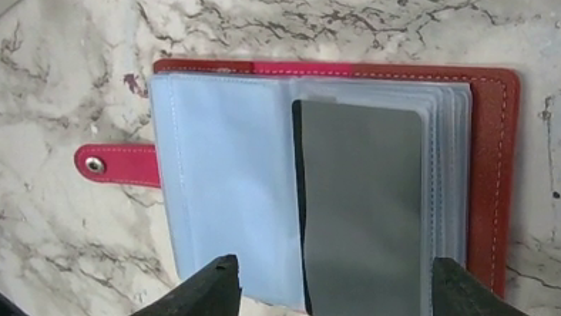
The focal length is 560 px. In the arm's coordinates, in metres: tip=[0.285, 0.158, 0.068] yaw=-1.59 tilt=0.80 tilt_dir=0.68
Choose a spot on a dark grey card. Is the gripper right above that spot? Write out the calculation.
Dark grey card: pixel (359, 153)
Going straight down, the gripper lands at: (404, 228)
Gap right in the picture ≈ -0.016 m
Gap up in the picture ≈ 0.023 m
Picture right, in the arm's axes = (cos(yaw), sin(yaw)) = (cos(-1.59), sin(-1.59)) = (-0.019, -1.000)
Picture up, in the arm's axes = (-sin(yaw), cos(yaw)) = (1.000, -0.019)
Move = gap right × picture right + gap up × picture up = -0.016 × (-0.019, -1.000) + 0.023 × (1.000, -0.019) = (0.023, 0.016) m
New position = tip + move = (0.285, 0.158) + (0.023, 0.016) = (0.308, 0.174) m
Distance to move = √(0.023² + 0.016²) = 0.028 m
Lined up (within 0.02 m)? 0.028 ≥ 0.02, so no
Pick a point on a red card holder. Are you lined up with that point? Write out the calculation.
Red card holder: pixel (126, 164)
Going straight down, the gripper lands at: (404, 228)
Gap right in the picture ≈ -0.157 m
Gap up in the picture ≈ 0.001 m
Picture right, in the arm's axes = (cos(yaw), sin(yaw)) = (cos(-1.59), sin(-1.59)) = (-0.019, -1.000)
Picture up, in the arm's axes = (-sin(yaw), cos(yaw)) = (1.000, -0.019)
Move = gap right × picture right + gap up × picture up = -0.157 × (-0.019, -1.000) + 0.001 × (1.000, -0.019) = (0.004, 0.157) m
New position = tip + move = (0.285, 0.158) + (0.004, 0.157) = (0.289, 0.315) m
Distance to move = √(0.004² + 0.157²) = 0.157 m
Lined up (within 0.02 m)? 0.157 ≥ 0.02, so no
